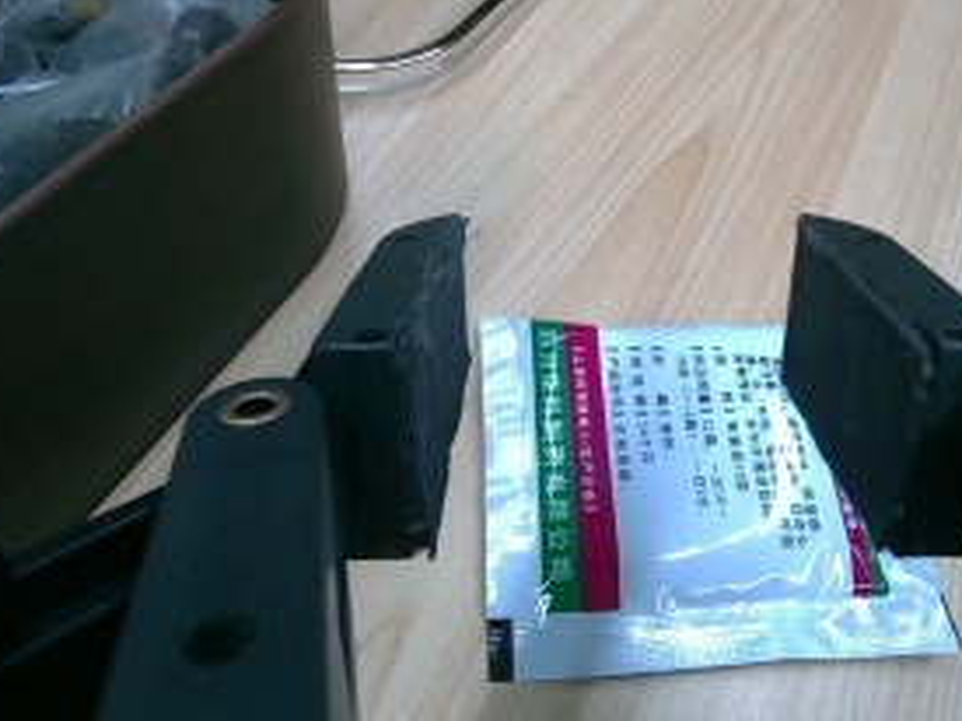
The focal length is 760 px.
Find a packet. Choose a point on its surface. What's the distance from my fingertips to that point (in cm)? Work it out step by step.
Where the fingertips would meet: pixel (611, 268), depth ≈ 10.8 cm
Packet: pixel (683, 554), depth ≈ 14.1 cm
Forward = object depth - fingertip depth = 14.1 - 10.8 = 3.3 cm
Right of the fingertips ≈ 1.5 cm
Down from the fingertips ≈ 5.2 cm
Distance = sqrt(forward^2 + right^2 + down^2) = sqrt(3.3^2 + 1.5^2 + 5.2^2) = 6.3 cm
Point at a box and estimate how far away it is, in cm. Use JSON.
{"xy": [29, 362], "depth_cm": 9.9}
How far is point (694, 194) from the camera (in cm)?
19.7
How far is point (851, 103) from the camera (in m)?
0.229
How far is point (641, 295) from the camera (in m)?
0.176
